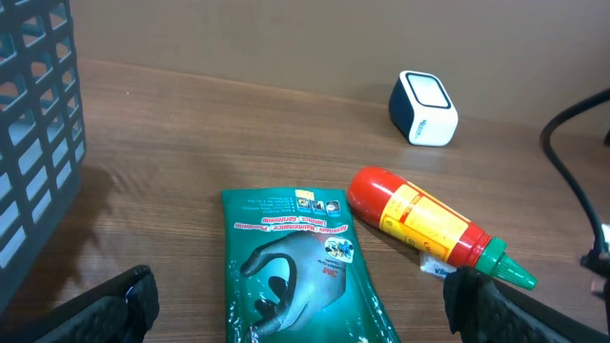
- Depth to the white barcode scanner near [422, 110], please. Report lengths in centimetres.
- ~50.6 centimetres.
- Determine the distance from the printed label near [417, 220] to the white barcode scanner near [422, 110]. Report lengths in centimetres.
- ~26.9 centimetres.
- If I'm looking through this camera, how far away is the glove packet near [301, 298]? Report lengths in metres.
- ~0.244 metres.
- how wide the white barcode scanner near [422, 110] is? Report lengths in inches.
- ~4.6 inches.
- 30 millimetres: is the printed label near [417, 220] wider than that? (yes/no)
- Yes.
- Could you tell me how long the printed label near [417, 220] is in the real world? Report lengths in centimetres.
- ~7.2 centimetres.
